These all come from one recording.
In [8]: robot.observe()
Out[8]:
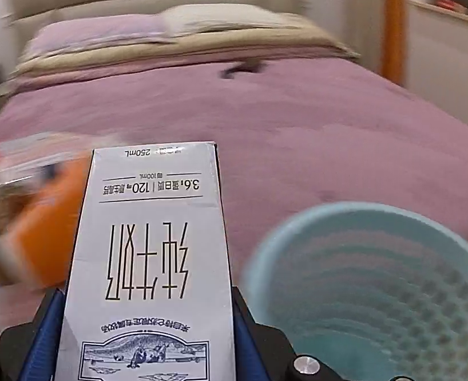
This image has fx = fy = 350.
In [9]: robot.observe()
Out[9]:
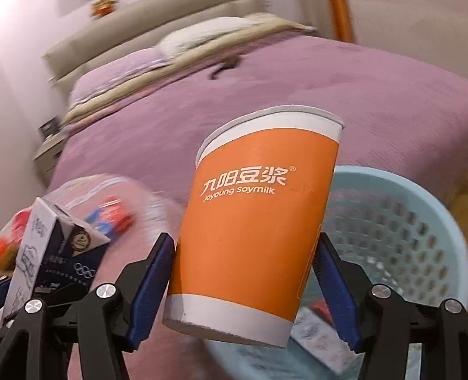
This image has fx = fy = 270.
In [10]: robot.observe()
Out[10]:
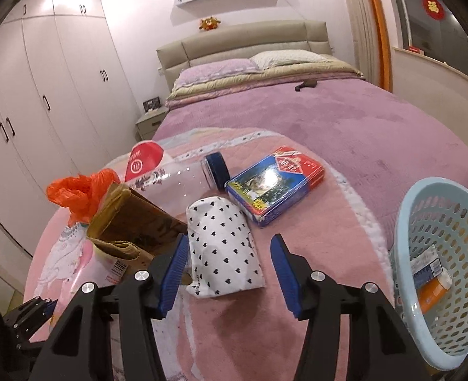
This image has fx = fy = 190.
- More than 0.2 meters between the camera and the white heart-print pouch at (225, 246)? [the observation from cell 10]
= nope
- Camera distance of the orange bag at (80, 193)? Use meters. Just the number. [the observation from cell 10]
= 0.167
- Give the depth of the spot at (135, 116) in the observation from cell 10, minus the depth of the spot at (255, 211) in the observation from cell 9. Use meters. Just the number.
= 1.815
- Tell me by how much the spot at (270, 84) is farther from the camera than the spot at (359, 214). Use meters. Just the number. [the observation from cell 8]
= 0.935
